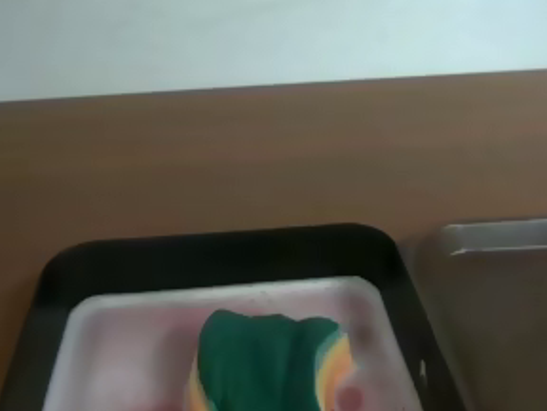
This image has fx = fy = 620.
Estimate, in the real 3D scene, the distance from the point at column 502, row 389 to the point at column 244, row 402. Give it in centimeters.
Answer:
13.0 centimeters.
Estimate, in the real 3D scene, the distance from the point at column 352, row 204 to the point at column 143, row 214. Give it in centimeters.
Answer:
14.8 centimeters.
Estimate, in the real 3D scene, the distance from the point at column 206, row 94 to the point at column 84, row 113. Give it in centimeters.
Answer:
11.8 centimeters.
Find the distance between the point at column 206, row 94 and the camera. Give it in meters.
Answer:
0.611 meters.
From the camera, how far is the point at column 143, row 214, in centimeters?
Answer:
43.8 centimeters.
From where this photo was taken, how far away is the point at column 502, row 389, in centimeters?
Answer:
30.3 centimeters.
